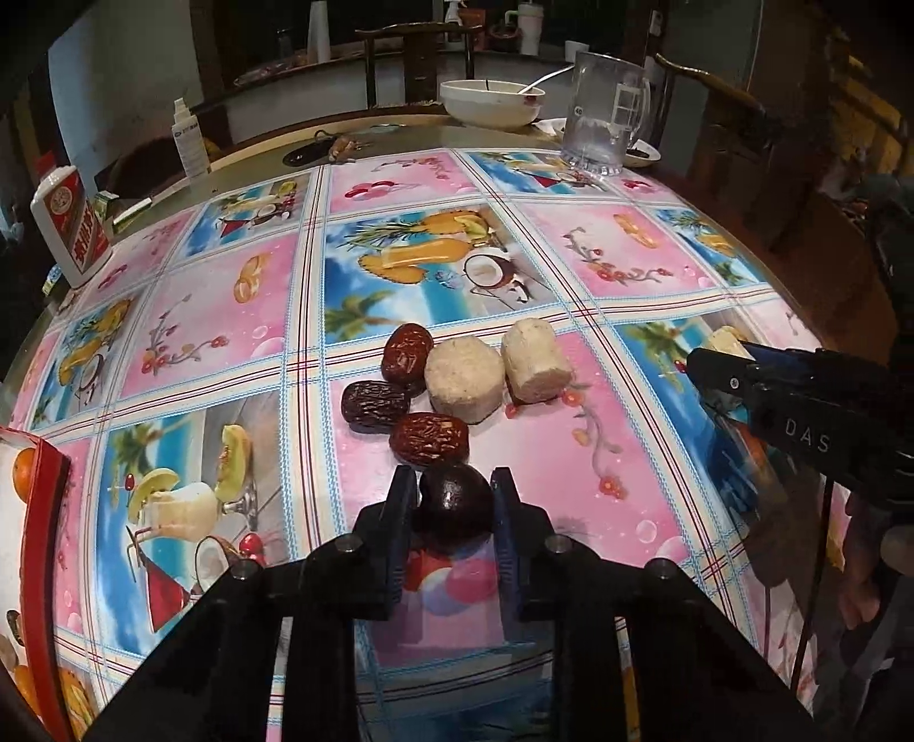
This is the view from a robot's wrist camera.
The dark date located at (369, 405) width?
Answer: To grasp the dark date located at (369, 405), the gripper must open about 0.027 m.
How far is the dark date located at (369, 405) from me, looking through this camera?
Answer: The distance from the camera to the dark date located at (369, 405) is 0.132 m.
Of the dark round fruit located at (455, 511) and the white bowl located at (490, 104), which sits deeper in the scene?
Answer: Seen from the camera, of the dark round fruit located at (455, 511) and the white bowl located at (490, 104) the further one is the white bowl.
